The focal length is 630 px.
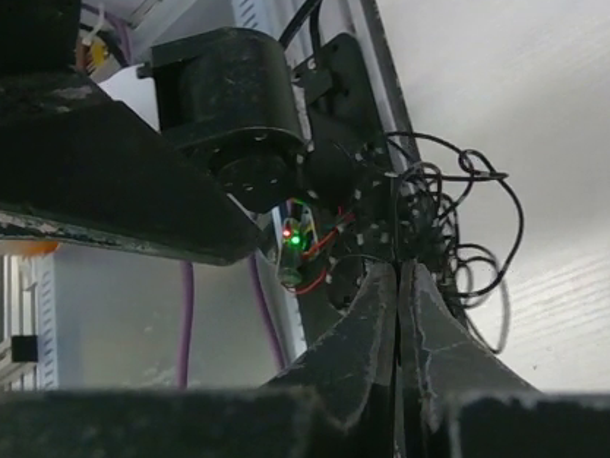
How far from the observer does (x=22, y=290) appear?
782 millimetres

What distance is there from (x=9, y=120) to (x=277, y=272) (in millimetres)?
303

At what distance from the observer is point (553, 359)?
12.66 inches

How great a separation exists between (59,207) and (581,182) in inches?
10.62

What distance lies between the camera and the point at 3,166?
0.15 metres

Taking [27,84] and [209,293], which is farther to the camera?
[209,293]

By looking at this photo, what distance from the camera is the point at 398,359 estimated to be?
92 mm

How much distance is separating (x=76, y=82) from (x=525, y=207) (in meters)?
0.25

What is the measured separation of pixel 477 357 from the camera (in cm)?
8.7

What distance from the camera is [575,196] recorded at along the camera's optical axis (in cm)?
32.4

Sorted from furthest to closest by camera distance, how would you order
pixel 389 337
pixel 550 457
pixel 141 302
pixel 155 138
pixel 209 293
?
pixel 141 302 → pixel 209 293 → pixel 155 138 → pixel 389 337 → pixel 550 457

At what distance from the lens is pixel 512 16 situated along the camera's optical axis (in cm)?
36.7

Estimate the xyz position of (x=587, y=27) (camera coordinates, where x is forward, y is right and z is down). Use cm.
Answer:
(33.1, 15.8, -11.4)

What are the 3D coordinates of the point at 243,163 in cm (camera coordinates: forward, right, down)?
(33.0, -3.0, -3.4)

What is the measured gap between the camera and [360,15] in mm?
460

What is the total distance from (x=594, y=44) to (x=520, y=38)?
48 mm

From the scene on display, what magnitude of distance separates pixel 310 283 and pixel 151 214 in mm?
300

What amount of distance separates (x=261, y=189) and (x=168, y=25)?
1.181 feet

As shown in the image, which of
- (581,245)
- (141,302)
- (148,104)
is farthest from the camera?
(141,302)

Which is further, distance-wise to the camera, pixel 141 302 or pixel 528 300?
pixel 141 302

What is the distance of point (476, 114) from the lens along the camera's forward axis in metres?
0.38

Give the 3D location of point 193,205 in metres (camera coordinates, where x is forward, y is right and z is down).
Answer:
(0.156, -0.025, -0.006)

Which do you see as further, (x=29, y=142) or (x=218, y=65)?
(x=218, y=65)
